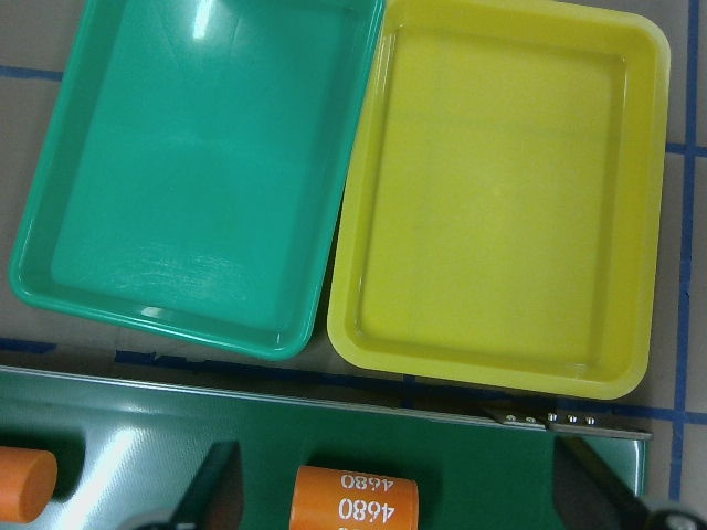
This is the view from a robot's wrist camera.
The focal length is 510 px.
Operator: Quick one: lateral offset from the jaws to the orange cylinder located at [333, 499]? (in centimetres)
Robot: About 2.7 centimetres left, I think.
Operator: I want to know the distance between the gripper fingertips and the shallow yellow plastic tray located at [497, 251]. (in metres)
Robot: About 0.314 metres straight-line.
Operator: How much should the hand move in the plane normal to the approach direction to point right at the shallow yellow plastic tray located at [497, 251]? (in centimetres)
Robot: Go 11.0 centimetres right and 3.8 centimetres up.
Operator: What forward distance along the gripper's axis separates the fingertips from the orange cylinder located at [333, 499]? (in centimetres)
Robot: 16.5 centimetres or so.
